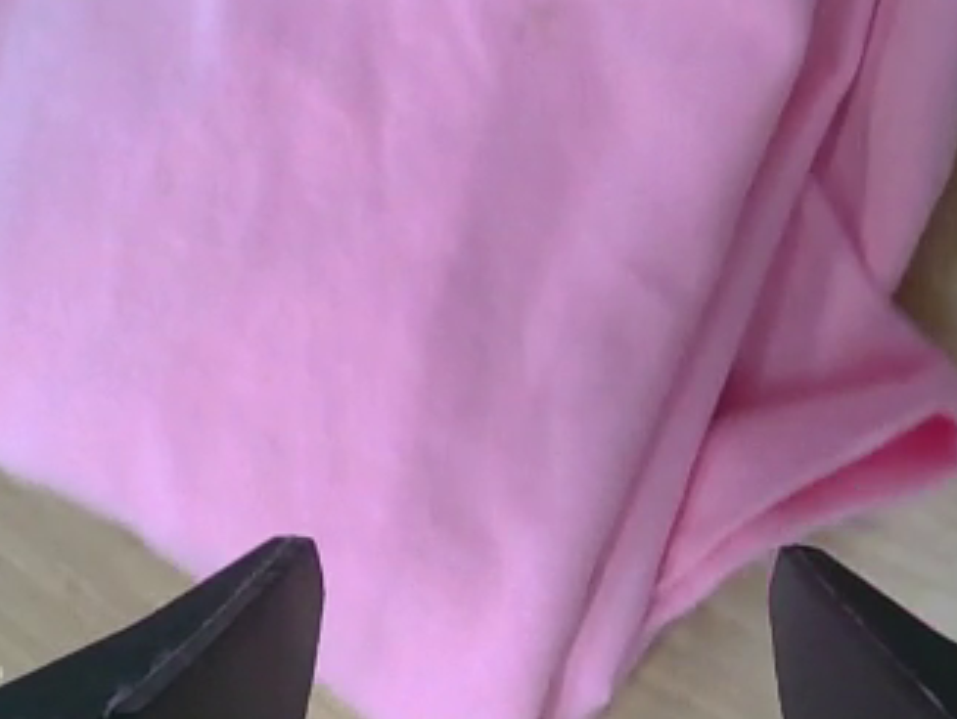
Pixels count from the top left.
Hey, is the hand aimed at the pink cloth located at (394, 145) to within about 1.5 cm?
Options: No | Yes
No
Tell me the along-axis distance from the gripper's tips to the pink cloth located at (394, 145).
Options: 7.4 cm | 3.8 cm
7.4 cm
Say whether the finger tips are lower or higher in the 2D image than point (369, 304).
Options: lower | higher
lower
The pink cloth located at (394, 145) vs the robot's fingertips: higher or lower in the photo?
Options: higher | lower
higher
